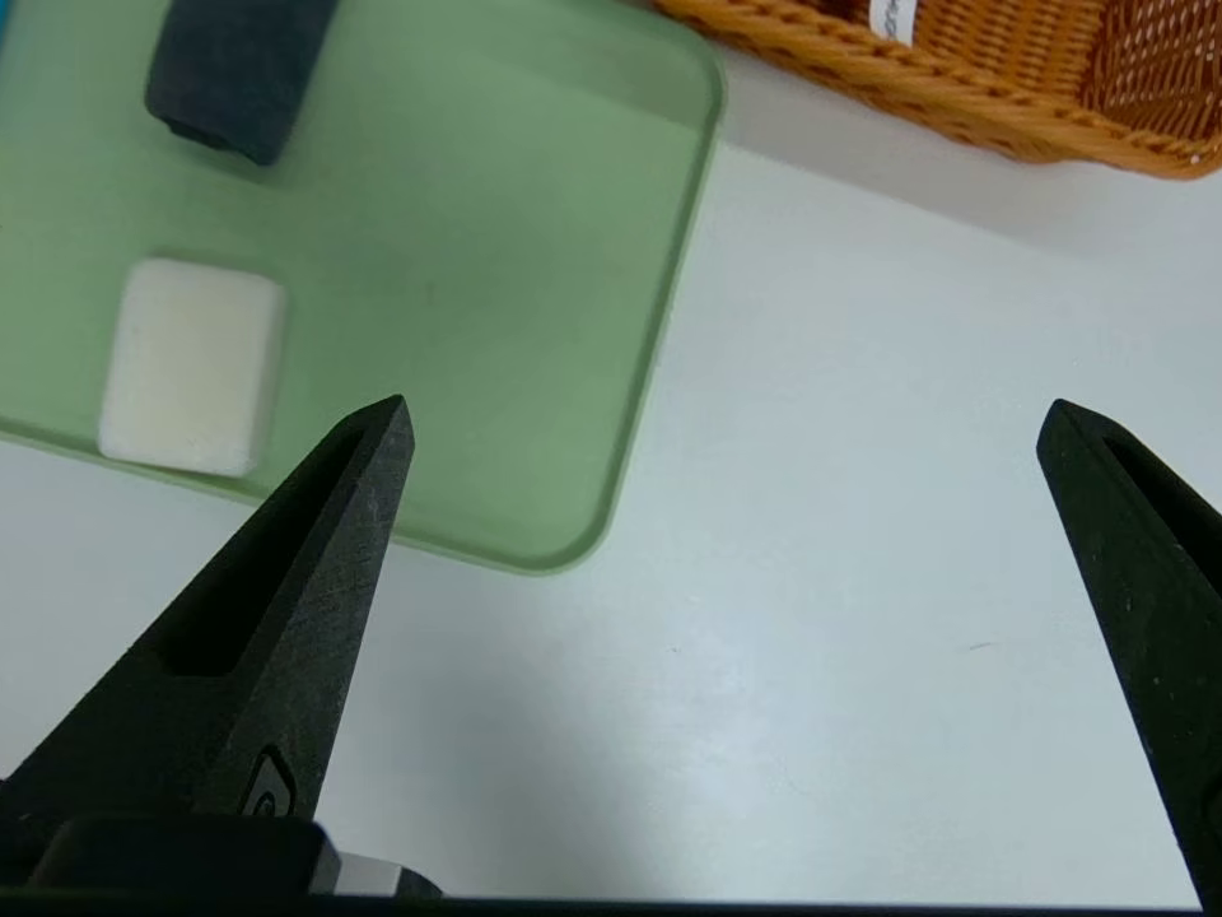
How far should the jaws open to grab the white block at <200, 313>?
6.4 centimeters

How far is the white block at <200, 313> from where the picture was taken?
34.4 centimeters

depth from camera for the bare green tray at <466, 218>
38.8 centimeters

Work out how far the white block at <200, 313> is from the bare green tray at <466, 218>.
12.3 centimeters

